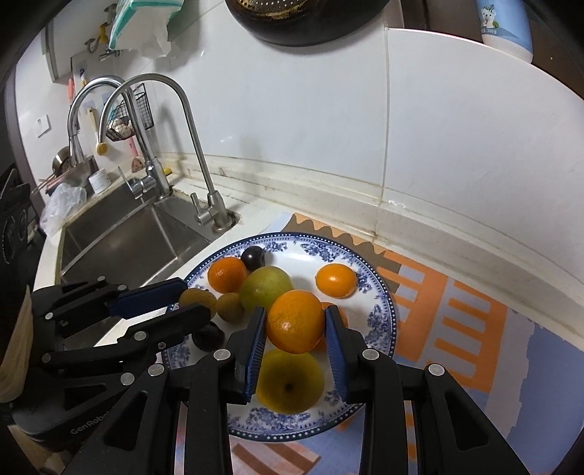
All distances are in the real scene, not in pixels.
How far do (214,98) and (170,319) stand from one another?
1.214ft

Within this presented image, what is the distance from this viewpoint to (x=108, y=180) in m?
0.674

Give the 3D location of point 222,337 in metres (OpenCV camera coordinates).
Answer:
(-0.062, 0.072, 0.173)

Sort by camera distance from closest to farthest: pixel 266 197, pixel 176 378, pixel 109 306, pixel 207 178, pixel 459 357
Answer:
pixel 176 378 < pixel 109 306 < pixel 459 357 < pixel 207 178 < pixel 266 197

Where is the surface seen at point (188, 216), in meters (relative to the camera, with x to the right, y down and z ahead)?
(-0.204, -0.067, 0.389)

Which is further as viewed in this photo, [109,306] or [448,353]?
[448,353]

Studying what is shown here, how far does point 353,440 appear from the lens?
11.5cm

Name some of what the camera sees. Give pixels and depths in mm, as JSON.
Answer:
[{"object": "orange", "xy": [296, 322], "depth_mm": 105}, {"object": "blue-and-white patterned plate", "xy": [380, 292], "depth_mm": 195}, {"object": "yellow fruit", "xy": [290, 382], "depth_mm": 118}, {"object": "orange-and-blue mat", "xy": [456, 322], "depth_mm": 168}, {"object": "kiwi", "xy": [197, 300], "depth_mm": 135}]

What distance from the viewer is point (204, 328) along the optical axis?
6.71 inches

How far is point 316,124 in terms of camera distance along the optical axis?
240mm

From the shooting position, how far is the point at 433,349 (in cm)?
15.6

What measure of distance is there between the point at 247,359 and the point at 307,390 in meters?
0.064

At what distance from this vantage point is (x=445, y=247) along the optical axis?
213 millimetres

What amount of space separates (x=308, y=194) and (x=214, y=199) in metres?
0.139

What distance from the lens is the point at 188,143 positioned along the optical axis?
0.447 metres

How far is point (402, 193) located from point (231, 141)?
294 mm

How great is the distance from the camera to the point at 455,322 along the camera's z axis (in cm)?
16.8

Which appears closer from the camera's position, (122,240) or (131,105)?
(131,105)
